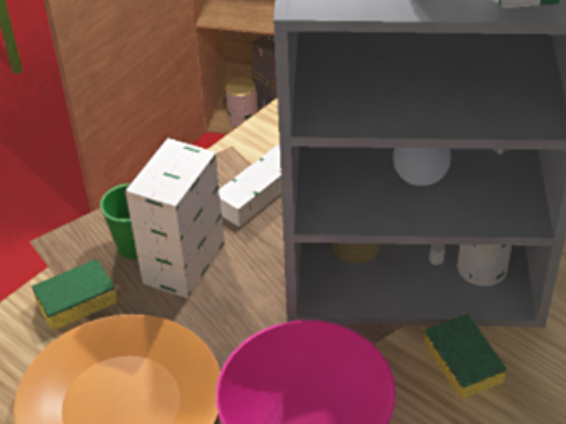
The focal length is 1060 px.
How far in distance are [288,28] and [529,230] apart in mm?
385

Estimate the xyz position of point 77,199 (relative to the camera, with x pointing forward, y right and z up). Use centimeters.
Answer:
(249.8, -47.7, 2.8)

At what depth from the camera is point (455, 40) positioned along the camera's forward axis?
1195 millimetres

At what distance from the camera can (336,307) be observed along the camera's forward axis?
1299mm

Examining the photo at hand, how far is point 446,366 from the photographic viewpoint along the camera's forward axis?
48.15 inches

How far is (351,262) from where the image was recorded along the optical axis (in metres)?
1.349

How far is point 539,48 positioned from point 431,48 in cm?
12.2

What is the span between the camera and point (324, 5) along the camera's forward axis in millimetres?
998

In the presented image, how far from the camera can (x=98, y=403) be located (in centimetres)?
122.2

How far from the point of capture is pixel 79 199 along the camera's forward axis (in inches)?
98.32

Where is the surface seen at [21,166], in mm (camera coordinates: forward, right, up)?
(2586, -628, 111)

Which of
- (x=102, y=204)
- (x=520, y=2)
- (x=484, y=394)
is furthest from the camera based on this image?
(x=102, y=204)

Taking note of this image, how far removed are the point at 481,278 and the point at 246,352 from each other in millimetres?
310

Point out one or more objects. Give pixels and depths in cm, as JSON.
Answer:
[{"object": "ball", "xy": [422, 164], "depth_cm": 119.2}, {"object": "sponge", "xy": [465, 355], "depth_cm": 122.2}]

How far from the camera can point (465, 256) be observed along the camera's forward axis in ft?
4.236

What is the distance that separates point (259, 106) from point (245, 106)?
0.114 m

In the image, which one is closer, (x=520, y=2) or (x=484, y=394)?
(x=520, y=2)
